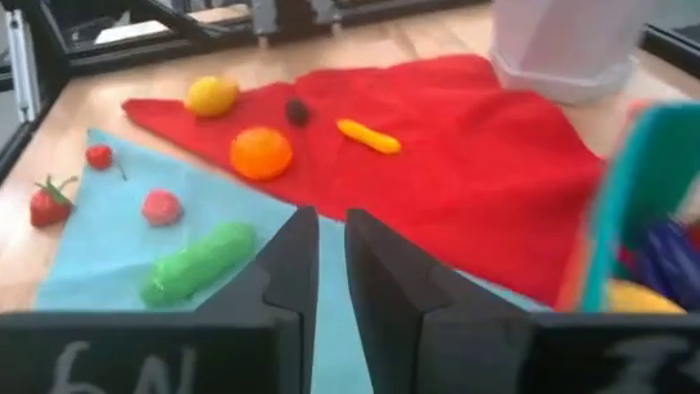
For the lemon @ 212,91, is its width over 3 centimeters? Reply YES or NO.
YES
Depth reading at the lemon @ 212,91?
45.6 centimeters
